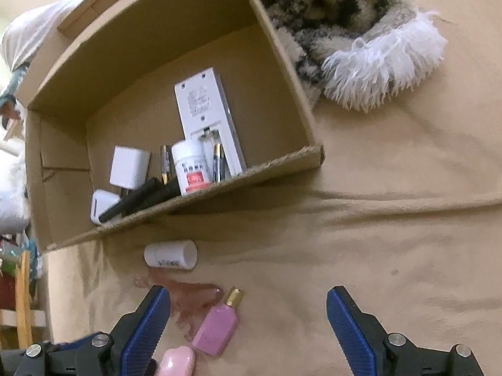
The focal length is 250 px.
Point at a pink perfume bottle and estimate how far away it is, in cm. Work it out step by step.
Position in the image: (218, 327)
Edge pixels: (207, 313), (235, 329)
Span in pixels = sqrt((235 - 207)**2 + (329 - 313)**2) = 32 px
Physical span ~ 2.6 cm
Distance from the camera = focal length * physical span / span in pixels = 250 * 2.6 / 32 = 20.3 cm
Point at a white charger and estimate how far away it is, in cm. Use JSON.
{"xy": [128, 167], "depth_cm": 23.7}
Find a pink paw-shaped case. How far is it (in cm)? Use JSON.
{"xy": [175, 373], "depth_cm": 18.2}
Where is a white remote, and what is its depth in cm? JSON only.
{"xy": [208, 116], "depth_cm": 21.1}
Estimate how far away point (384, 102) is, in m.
0.195
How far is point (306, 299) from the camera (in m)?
0.182
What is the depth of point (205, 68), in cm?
22.8
